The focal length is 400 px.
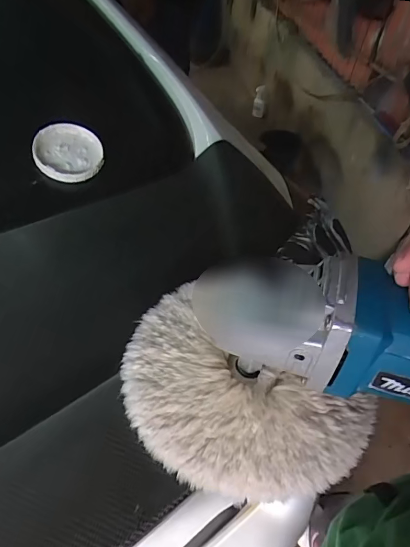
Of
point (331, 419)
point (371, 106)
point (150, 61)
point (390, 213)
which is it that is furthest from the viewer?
point (371, 106)

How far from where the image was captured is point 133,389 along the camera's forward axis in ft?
1.158

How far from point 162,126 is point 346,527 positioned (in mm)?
701

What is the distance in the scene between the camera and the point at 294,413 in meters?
0.335

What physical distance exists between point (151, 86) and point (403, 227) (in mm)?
1277

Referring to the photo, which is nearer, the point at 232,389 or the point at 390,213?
the point at 232,389

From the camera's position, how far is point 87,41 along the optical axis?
847mm

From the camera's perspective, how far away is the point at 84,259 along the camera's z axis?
23.71 inches

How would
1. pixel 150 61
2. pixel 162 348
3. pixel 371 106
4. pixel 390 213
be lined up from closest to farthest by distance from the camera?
pixel 162 348
pixel 150 61
pixel 390 213
pixel 371 106

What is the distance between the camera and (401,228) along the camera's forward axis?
162.7 cm

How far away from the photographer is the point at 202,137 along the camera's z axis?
2.389 ft

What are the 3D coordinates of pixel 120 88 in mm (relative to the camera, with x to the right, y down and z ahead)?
(-177, -388, 846)

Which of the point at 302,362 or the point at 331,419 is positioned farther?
the point at 331,419

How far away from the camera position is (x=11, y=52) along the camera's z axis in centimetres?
106.0

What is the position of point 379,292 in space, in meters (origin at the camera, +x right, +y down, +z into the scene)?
(0.121, 0.013, 0.280)

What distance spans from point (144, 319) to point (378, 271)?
22.4cm

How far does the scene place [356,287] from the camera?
0.279 meters

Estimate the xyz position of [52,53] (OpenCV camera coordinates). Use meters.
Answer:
(-0.364, -0.527, 0.966)

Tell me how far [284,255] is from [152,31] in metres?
1.471

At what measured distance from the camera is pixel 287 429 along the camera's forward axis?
326mm

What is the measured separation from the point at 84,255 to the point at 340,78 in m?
2.072

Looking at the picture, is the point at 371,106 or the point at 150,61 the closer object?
the point at 150,61

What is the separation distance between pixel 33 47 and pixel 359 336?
1.077 m
